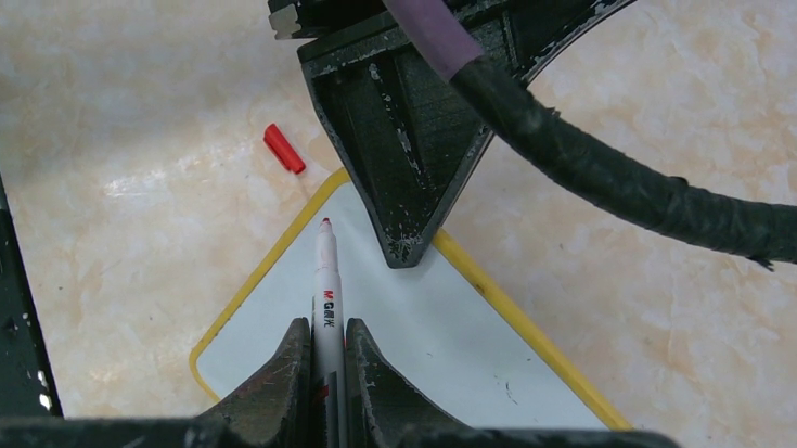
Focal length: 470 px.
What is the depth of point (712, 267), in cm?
37.9
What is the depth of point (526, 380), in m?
0.19
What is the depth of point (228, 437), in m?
0.04
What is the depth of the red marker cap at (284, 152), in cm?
35.7
